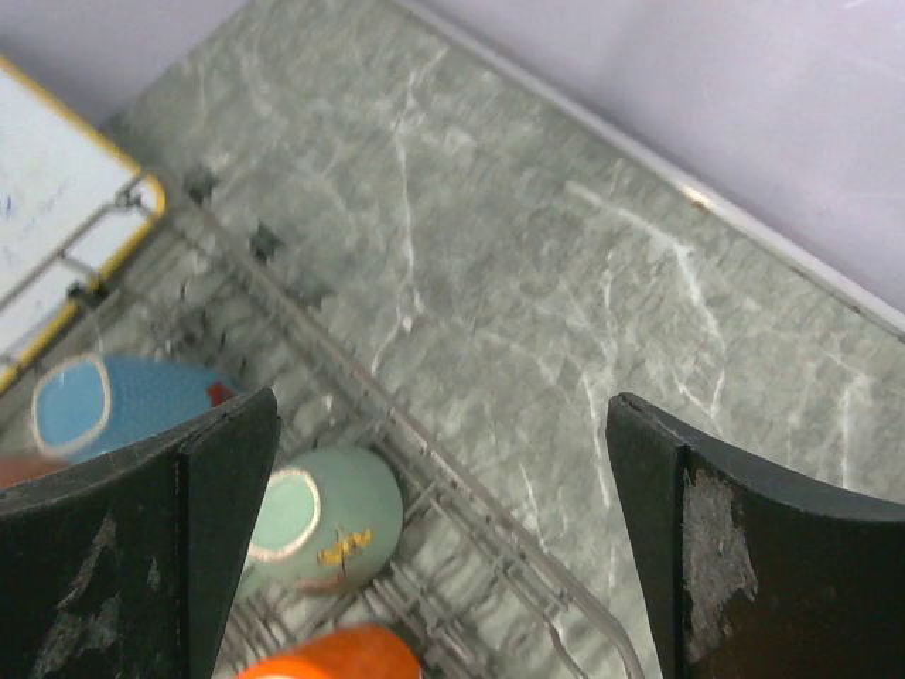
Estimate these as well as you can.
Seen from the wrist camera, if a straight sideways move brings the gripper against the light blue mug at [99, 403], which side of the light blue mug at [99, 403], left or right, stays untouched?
left

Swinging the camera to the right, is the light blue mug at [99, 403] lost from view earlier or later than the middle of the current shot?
earlier

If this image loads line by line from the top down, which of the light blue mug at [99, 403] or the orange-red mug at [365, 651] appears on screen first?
the light blue mug

